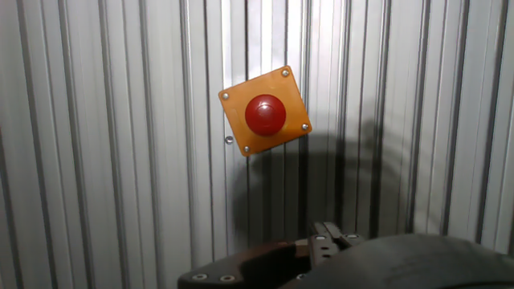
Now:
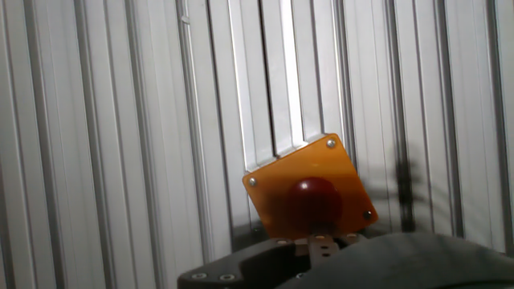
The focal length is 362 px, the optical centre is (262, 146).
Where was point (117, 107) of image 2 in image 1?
[126, 27]
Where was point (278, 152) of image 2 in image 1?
[249, 79]
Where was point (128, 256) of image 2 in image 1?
[128, 145]
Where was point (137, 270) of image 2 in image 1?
[134, 157]
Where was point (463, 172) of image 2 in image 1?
[386, 109]
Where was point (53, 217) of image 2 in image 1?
[71, 109]
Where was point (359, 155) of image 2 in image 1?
[311, 88]
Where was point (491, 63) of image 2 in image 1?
[422, 27]
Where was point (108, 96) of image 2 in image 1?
[119, 18]
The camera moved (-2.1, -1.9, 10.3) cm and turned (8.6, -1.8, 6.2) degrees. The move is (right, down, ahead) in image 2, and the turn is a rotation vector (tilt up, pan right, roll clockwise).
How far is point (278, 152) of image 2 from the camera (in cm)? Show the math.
In image 1: (249, 79)
Lens distortion: small
With the camera's turn undone = (249, 79) rotated by (-8.6, 1.8, -6.2) degrees = (256, 135)
Parallax in x = 256 − 278 = -22 px
Pixels from centre = 256 − 262 = -6 px
Depth = (focal length × move right − pixels from centre × move ahead) ÷ parallax = (362 × (-2.1) − (-6) × 10.3) ÷ (-22) = (-760.2 − (-61.8)) ÷ (-22) = -698.4 ÷ (-22) = 31.7 cm
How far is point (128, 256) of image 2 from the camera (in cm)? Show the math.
In image 1: (128, 145)
Lens distortion: small
With the camera's turn undone = (128, 145) rotated by (-8.6, 1.8, -6.2) degrees = (143, 213)
Parallax in y = 213 − 256 = -43 px
Pixels from centre = 213 − 146 = 67 px
Depth = (focal length × move down − pixels from centre × move ahead) ÷ parallax = (362 × (-1.9) − 67 × 10.3) ÷ (-43) = (-687.8 − 690.1) ÷ (-43) = -1377.9 ÷ (-43) = 32.0 cm
